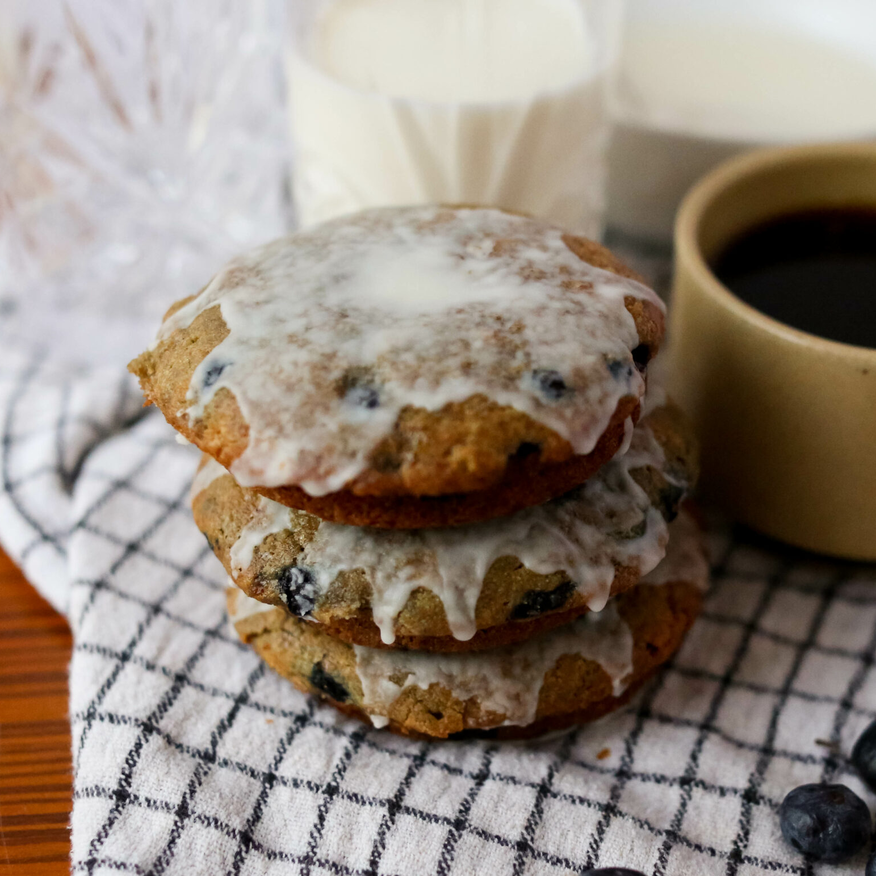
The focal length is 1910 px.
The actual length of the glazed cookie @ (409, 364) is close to 3 inches.
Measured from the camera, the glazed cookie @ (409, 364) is 13 inches away.
